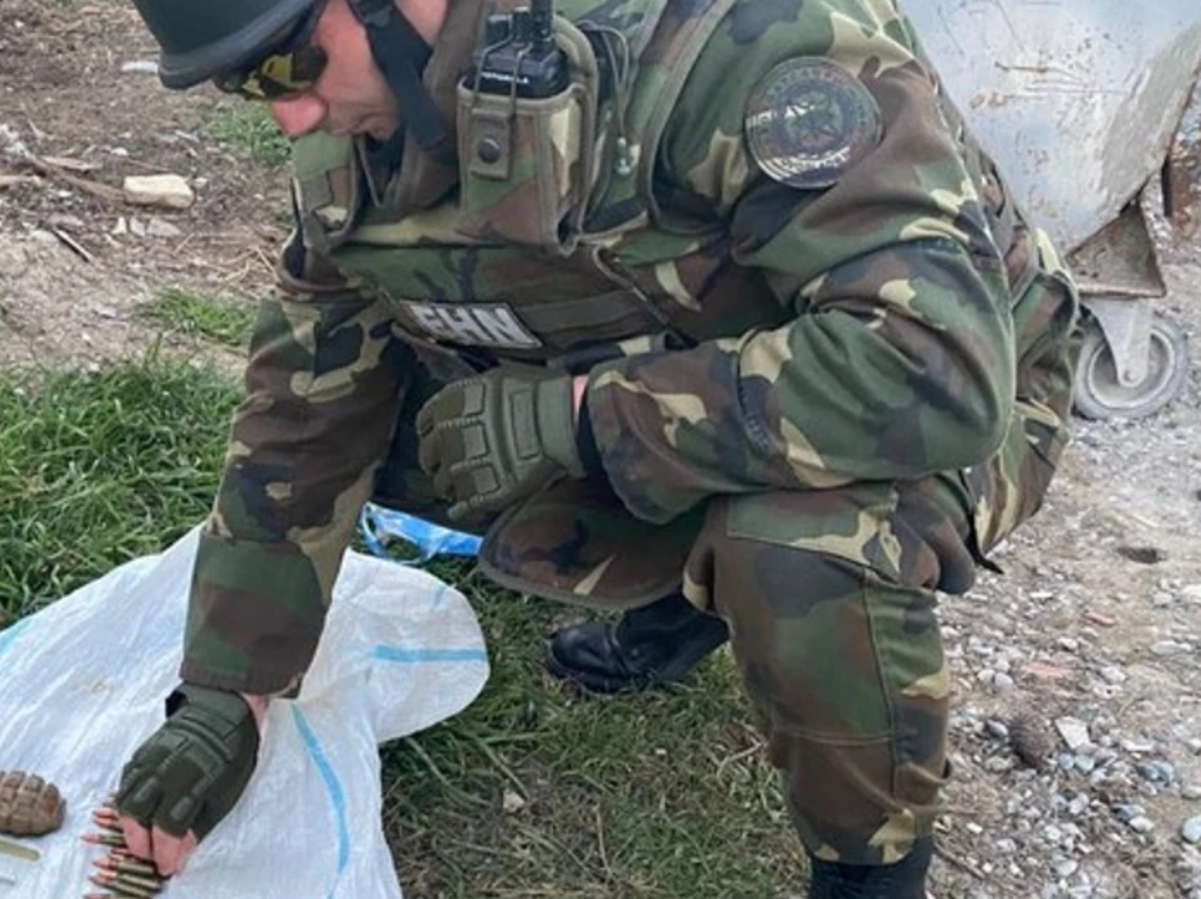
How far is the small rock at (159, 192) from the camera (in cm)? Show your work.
Opposite edges: (122, 188), (194, 193)
True span ≈ 19.4 cm
Apparent span = √((194 - 122)² + (193 - 188)²) = 72 px
Focal length ≈ 1770 px
Distance = focal length × true span / apparent span = 1770 × 19.4 / 72 = 476.9 cm
